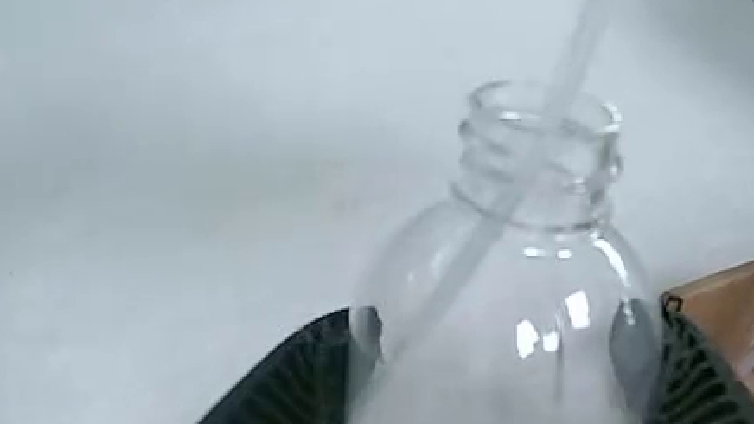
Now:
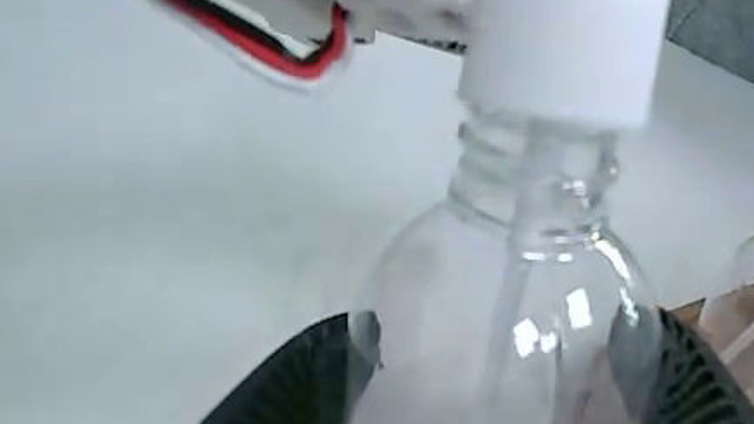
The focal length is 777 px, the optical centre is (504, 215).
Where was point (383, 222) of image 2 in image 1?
[432, 167]
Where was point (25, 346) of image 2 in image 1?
[72, 280]
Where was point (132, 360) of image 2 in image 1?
[179, 298]
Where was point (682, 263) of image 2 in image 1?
[743, 219]
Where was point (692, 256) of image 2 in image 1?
out of view
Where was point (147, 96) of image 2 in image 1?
[194, 32]
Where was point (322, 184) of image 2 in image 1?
[370, 126]
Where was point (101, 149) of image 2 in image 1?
[148, 85]
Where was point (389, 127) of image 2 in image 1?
[439, 69]
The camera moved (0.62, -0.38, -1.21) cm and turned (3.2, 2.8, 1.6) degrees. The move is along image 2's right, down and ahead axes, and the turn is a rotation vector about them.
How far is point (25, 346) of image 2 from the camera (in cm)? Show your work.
In image 1: (72, 280)
Lens distortion: small
Without the rotation = (72, 280) rotated by (-3.2, -2.8, -1.6) degrees = (20, 340)
Parallax in y = 340 - 346 = -6 px, too small to triangulate
Estimated depth ≈ 24.8 cm
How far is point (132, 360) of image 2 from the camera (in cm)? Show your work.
In image 1: (179, 298)
Lens distortion: small
Without the rotation = (179, 298) rotated by (-3.2, -2.8, -1.6) degrees = (134, 354)
Parallax in y = 354 - 360 = -6 px, too small to triangulate
Estimated depth ≈ 25.1 cm
